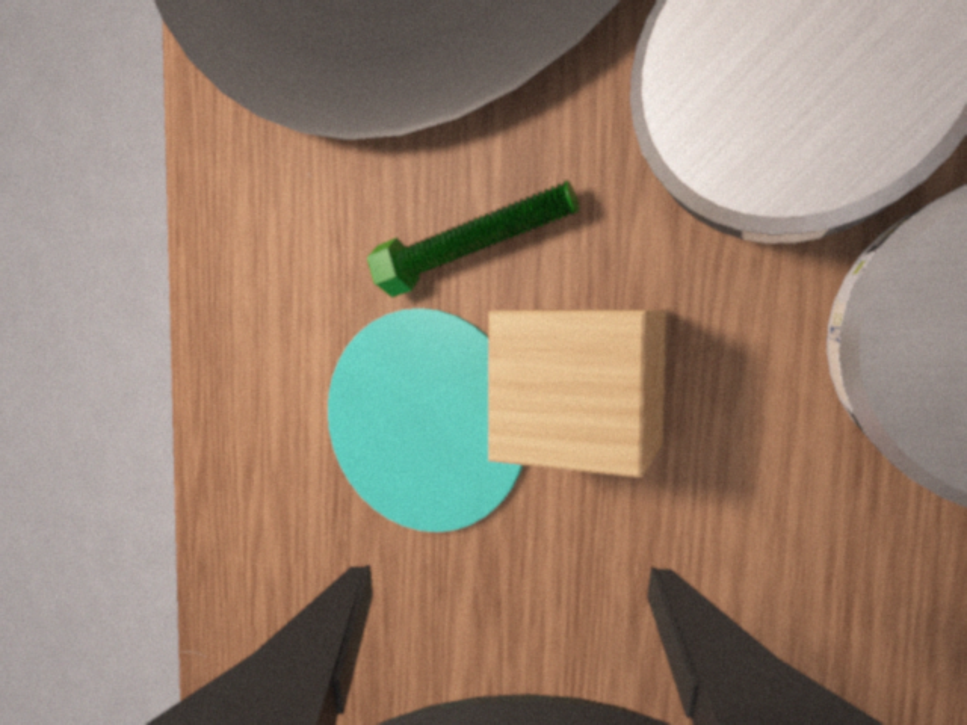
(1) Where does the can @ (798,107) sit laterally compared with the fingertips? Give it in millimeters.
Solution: right: 74 millimeters
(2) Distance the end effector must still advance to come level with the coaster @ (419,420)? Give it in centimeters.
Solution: approximately 11.8 centimeters
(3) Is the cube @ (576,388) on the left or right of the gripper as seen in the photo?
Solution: right
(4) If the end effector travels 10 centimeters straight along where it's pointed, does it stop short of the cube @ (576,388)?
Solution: no
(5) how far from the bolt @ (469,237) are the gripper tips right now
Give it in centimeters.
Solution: approximately 13.0 centimeters
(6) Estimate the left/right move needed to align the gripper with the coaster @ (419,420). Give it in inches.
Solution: left: 1.3 inches
